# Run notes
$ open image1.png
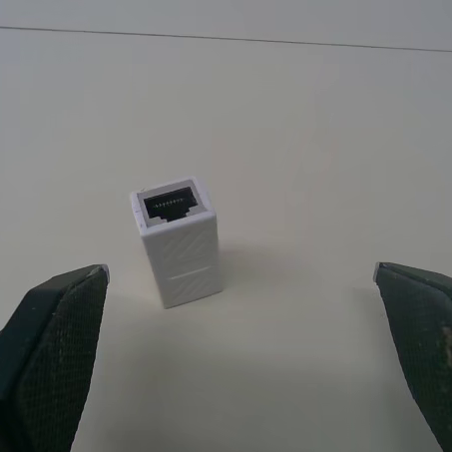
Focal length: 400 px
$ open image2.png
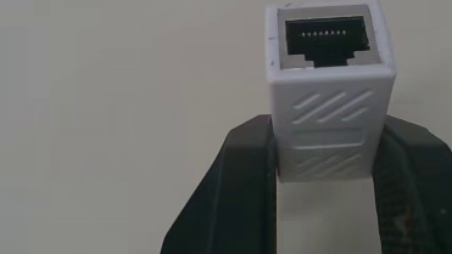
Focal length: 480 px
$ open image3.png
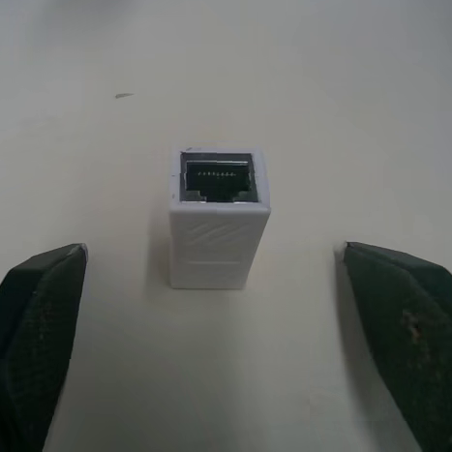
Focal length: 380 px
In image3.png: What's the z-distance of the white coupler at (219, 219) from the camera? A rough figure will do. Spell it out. three inches
